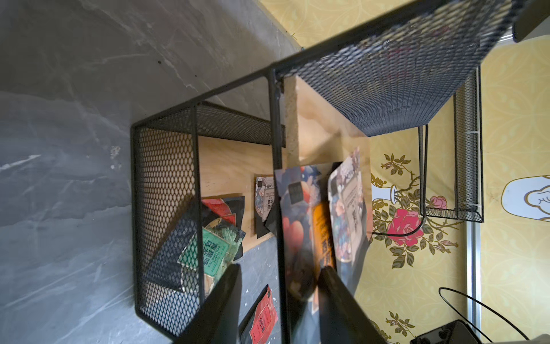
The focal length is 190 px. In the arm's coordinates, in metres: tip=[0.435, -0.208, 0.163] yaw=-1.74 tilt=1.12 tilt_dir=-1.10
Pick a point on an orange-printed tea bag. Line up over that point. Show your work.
Orange-printed tea bag: at (300, 227)
Where the gripper would land: (276, 275)
Offset right in the image ≈ -0.001 m
Offset up in the image ≈ 0.024 m
Image right, in the arm's axes = (cos(yaw), sin(yaw)) = (cos(-1.74), sin(-1.74)) = (-0.168, -0.986)
Image up, in the arm's axes = (-sin(yaw), cos(yaw)) = (0.986, -0.168)
Move = offset right · image right + offset up · image up = -0.001 · (-0.168, -0.986) + 0.024 · (0.986, -0.168) = (0.024, -0.003) m
New position = tip + move = (0.435, -0.208) + (0.024, -0.003) = (0.459, -0.211) m
Length of the move = √(0.024² + (-0.003)²) = 0.024 m
Lined up before moving (within 0.02 m)? 0.024 ≥ 0.02, so no
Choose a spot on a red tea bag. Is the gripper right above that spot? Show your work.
Red tea bag: at (227, 208)
Where the gripper would land: (276, 275)
Offset right in the image ≈ 0.093 m (measured in the arm's xy plane; from this camera angle, the point appears left of the landing spot)
Offset up in the image ≈ 0.017 m
Image right, in the arm's axes = (cos(yaw), sin(yaw)) = (cos(-1.74), sin(-1.74)) = (-0.168, -0.986)
Image up, in the arm's axes = (-sin(yaw), cos(yaw)) = (0.986, -0.168)
Move = offset right · image right + offset up · image up = 0.093 · (-0.168, -0.986) + 0.017 · (0.986, -0.168) = (0.001, -0.095) m
New position = tip + move = (0.435, -0.208) + (0.001, -0.095) = (0.436, -0.303) m
Length of the move = √(0.001² + (-0.095)²) = 0.095 m
Lined up (within 0.02 m)? 0.095 ≥ 0.02, so no
